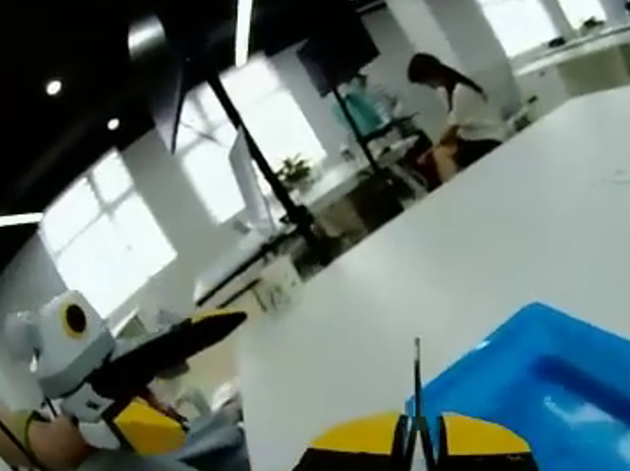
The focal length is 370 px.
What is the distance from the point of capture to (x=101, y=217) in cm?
402.5

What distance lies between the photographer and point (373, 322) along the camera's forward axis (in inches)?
18.42

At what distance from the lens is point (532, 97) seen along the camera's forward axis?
268.8 cm

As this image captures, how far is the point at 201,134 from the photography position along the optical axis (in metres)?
4.144

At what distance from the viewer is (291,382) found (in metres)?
0.457

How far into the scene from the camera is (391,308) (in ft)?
1.552

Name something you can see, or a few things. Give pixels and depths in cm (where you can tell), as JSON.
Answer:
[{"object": "container", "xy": [588, 408], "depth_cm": 17.1}, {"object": "thin tweezers", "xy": [416, 401]}]

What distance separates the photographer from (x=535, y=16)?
162.64 inches

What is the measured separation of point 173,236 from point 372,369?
13.821ft

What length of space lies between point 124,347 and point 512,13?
5.830m

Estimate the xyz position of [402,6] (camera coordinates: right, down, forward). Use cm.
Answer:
(85.4, -270.3, 368.2)

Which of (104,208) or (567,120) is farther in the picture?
(104,208)

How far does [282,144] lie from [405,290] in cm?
406.7

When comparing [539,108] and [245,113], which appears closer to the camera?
[539,108]

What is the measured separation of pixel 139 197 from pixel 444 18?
4.000m

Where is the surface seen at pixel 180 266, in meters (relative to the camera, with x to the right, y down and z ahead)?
(-1.627, 0.354, 4.237)

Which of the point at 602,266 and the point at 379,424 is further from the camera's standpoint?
the point at 602,266

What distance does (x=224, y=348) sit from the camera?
3108 mm
